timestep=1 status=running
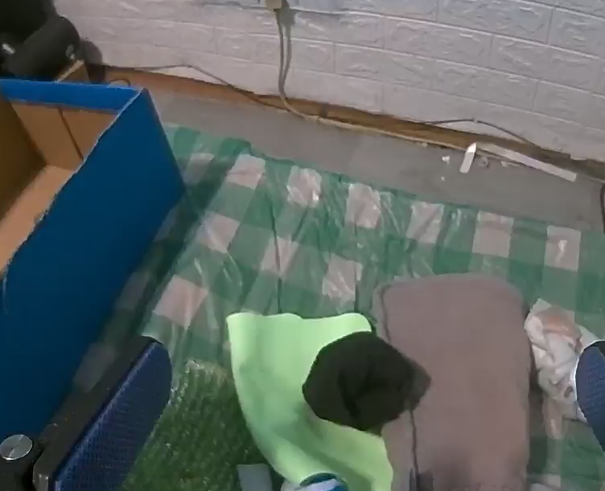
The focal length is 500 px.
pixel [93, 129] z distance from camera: 42.2 centimeters
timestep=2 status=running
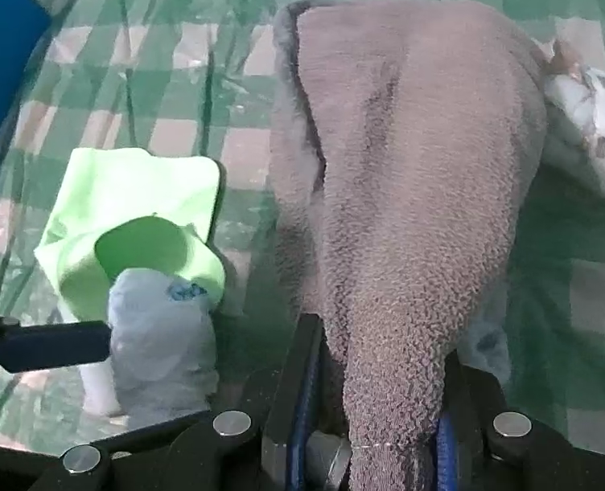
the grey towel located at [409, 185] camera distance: 11.0 centimeters
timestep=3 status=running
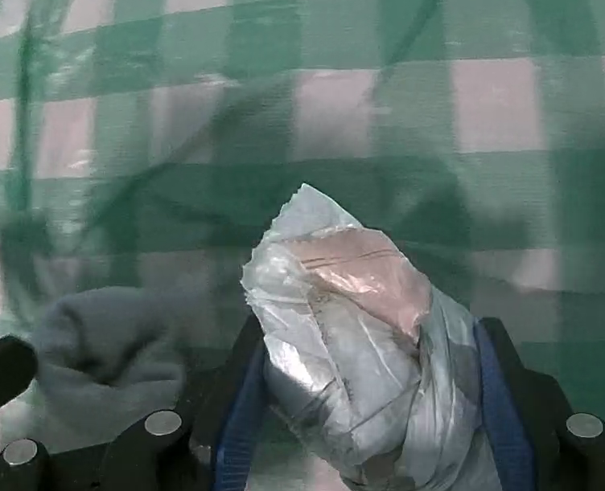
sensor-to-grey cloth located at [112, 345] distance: 15.1 centimeters
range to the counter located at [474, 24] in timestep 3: 16.1 centimeters
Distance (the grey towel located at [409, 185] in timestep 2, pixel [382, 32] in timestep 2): 7.6 centimeters
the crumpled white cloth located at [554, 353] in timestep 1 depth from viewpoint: 28.7 centimeters
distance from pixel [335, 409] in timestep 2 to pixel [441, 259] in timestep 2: 3.7 centimeters
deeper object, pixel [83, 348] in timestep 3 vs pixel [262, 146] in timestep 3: Pixel [262, 146] in timestep 3
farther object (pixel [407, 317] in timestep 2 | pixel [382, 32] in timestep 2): Pixel [382, 32] in timestep 2
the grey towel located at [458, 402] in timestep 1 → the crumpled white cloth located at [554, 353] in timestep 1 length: 7.6 centimeters
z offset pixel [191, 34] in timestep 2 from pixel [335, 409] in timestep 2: 19.3 centimeters
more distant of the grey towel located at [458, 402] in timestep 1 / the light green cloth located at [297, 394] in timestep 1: The light green cloth
